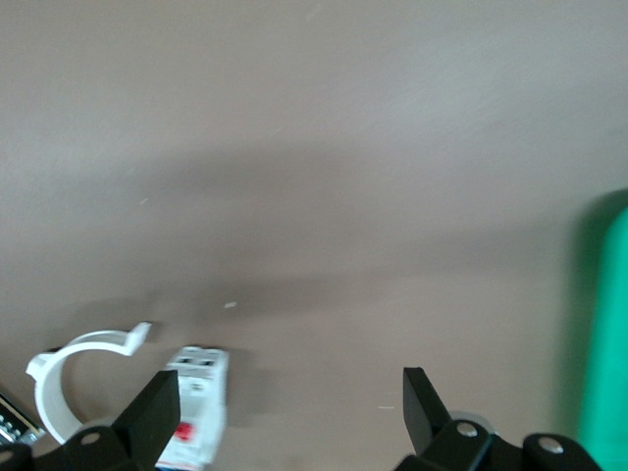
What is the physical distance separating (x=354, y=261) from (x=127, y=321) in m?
0.19

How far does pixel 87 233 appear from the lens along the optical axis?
29.3 cm

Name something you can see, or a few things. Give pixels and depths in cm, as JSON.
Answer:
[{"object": "clip", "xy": [50, 394], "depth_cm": 31.8}]

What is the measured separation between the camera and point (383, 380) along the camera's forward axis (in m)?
0.31

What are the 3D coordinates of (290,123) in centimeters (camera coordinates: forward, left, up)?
(26.5, 1.8, 8.0)

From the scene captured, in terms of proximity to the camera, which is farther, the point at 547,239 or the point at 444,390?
the point at 444,390

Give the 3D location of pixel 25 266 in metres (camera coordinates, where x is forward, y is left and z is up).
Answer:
(0.303, 0.235, -0.024)

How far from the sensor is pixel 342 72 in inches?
10.05

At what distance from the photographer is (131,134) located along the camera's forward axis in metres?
0.27

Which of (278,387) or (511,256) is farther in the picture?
(278,387)

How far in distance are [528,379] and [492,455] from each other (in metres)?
0.25

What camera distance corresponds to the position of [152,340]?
31.5 cm

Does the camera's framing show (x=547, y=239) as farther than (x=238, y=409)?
No

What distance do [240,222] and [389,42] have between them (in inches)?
6.35

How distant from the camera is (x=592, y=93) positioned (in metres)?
0.25

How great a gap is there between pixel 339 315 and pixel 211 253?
0.11 meters

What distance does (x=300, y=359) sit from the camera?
313 mm

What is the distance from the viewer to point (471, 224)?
0.28 meters
